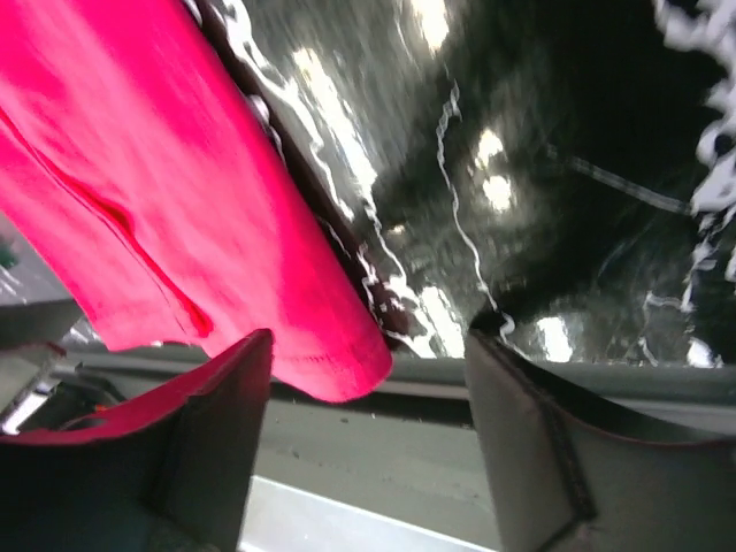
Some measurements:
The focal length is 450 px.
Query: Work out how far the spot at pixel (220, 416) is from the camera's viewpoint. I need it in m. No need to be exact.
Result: Roughly 0.10 metres.
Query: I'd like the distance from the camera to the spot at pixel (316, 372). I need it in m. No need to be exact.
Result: Roughly 0.17 metres.
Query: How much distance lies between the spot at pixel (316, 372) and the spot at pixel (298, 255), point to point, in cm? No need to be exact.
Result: Roughly 5 centimetres.
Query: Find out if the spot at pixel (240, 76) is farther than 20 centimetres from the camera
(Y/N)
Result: N.
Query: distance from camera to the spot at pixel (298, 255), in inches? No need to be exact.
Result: Roughly 6 inches.
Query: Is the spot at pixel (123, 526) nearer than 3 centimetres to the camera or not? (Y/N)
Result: N.
